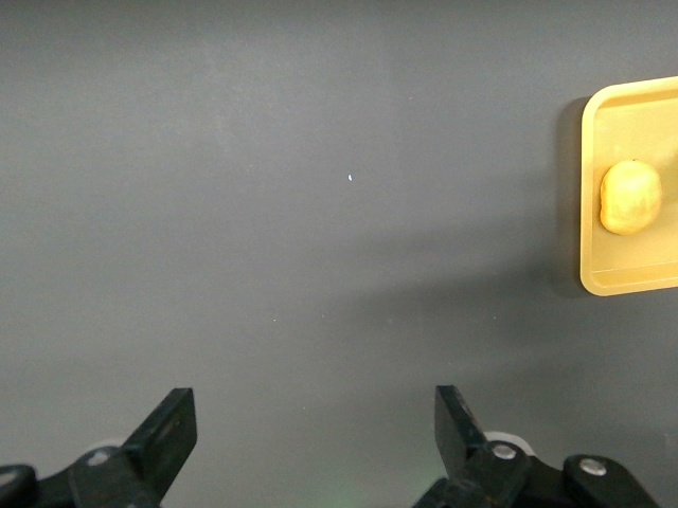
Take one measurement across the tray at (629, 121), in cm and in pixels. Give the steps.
Actual size: about 26.5 cm
Edges: (629, 84), (629, 292)
Apparent size = 292 - 84 = 208 px
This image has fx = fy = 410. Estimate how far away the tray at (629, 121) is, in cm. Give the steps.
Depth = focal length * actual size / apparent size = 410 * 26.5 / 208 = 52.2 cm
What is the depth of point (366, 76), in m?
0.495
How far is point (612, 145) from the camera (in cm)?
51.6
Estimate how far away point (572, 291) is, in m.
0.568
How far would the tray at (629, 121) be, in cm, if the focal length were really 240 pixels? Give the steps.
Depth = focal length * actual size / apparent size = 240 * 26.5 / 208 = 30.6 cm
